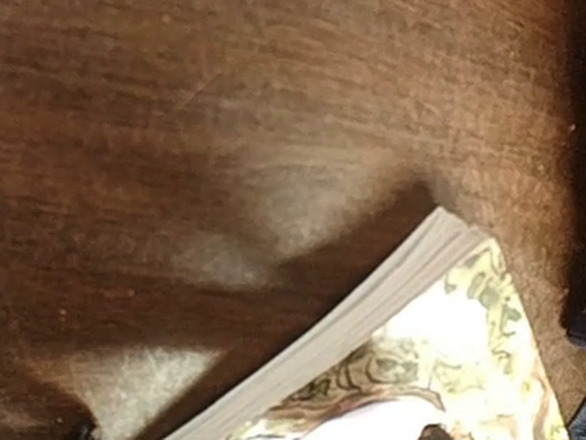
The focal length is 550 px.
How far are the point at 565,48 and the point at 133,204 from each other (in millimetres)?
99

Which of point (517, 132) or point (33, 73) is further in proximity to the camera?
point (517, 132)

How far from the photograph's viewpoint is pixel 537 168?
0.121 meters

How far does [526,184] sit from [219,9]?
0.082m

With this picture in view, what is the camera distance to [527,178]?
121 millimetres

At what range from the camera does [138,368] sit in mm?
94

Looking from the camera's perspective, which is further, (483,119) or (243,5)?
(483,119)

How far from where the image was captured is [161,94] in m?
0.078

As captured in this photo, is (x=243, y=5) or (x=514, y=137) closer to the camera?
(x=243, y=5)

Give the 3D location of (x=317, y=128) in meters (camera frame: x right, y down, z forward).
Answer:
(0.004, -0.015, 0.092)

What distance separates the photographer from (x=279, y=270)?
0.326ft

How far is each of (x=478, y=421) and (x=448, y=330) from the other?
1.38 inches

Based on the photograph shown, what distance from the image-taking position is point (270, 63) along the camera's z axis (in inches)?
3.30

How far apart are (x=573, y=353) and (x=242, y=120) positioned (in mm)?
141

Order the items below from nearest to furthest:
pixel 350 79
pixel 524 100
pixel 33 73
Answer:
pixel 33 73 < pixel 350 79 < pixel 524 100

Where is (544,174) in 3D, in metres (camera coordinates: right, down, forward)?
(0.060, -0.010, 0.123)

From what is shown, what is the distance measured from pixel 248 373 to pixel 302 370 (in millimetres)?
12

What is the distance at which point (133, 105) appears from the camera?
0.253 feet

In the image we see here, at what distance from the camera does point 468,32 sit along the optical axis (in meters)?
0.099

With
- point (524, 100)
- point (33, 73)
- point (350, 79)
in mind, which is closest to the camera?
point (33, 73)

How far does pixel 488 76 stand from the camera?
0.344 ft

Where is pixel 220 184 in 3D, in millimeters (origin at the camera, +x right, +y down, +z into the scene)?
(-12, -6, 88)
